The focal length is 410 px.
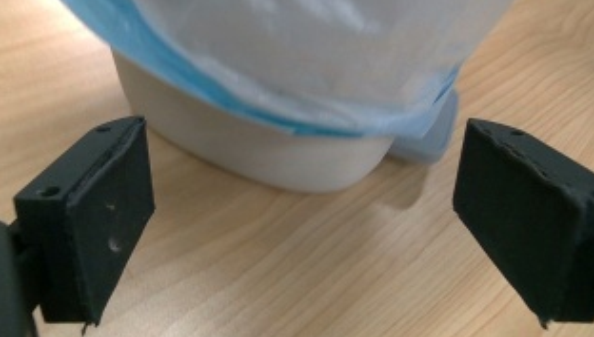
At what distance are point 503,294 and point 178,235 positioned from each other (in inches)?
6.90

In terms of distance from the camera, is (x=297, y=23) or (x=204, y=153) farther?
(x=204, y=153)

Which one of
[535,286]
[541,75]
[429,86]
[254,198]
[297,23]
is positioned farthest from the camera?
[541,75]

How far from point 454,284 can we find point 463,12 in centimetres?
14.7

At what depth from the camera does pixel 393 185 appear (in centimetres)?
25.9

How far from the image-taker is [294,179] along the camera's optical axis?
0.757 ft

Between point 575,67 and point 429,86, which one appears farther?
point 575,67

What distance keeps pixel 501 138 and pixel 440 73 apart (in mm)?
88

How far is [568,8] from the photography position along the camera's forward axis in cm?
43.4

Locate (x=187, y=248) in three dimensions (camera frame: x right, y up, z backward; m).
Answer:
(-0.057, -0.041, -0.214)

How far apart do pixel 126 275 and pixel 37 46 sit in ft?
0.640

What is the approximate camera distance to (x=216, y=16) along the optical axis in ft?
0.448

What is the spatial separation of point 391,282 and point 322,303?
39 mm

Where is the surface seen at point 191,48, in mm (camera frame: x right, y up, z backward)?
(-39, 45, -150)

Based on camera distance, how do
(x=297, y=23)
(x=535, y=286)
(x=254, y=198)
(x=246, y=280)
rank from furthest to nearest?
(x=254, y=198) > (x=246, y=280) > (x=297, y=23) > (x=535, y=286)

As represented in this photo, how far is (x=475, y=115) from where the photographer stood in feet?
1.018

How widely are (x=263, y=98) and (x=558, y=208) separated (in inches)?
4.23

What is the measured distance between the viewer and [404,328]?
0.682 feet

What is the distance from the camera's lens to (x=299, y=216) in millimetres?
236

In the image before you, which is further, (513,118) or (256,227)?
(513,118)

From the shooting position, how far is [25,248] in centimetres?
6.9

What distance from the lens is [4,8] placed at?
1.004 feet

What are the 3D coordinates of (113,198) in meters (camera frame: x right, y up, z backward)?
(-0.036, -0.006, -0.080)
